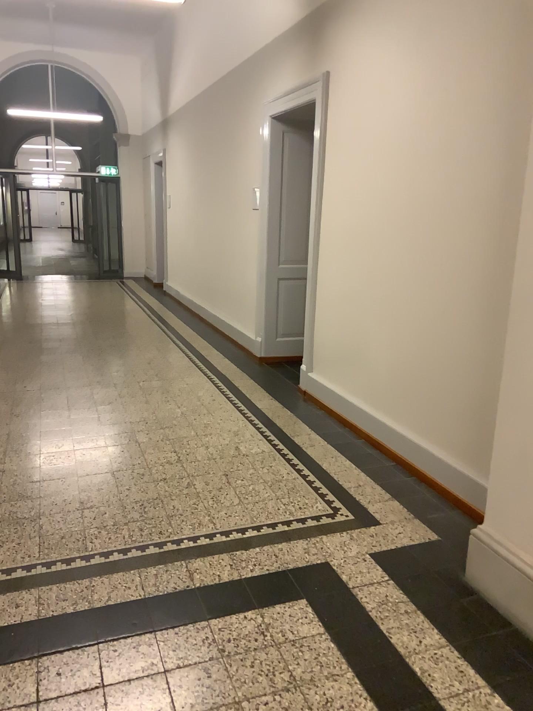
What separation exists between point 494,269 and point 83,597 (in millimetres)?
2335

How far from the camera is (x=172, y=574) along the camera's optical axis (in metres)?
2.47

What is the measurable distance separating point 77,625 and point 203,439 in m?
1.83

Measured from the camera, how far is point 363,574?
8.22 feet

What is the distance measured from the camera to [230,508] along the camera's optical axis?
3047mm

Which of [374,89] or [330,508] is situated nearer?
[330,508]

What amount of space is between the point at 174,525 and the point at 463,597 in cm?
134

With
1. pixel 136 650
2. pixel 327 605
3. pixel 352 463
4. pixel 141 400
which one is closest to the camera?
pixel 136 650

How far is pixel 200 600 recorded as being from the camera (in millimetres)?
2322

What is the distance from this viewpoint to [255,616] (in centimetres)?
223

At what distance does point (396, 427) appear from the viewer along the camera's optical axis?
3.76 m

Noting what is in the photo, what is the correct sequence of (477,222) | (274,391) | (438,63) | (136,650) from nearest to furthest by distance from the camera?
1. (136,650)
2. (477,222)
3. (438,63)
4. (274,391)

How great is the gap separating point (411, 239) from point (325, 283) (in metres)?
1.17

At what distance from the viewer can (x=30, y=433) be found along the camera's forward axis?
3.91m

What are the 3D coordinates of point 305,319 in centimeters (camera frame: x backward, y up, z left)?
(-495, 24, -34)

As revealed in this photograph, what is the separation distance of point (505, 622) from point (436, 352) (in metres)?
1.48

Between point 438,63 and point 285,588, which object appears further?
point 438,63

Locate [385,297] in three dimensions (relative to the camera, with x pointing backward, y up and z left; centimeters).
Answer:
(-381, 33, -78)

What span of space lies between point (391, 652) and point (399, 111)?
9.55 feet

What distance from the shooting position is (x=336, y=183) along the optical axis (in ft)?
14.2

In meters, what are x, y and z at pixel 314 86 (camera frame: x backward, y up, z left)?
(-4.53, 2.01, -0.37)

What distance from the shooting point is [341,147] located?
13.8 ft

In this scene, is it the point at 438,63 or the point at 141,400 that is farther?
the point at 141,400
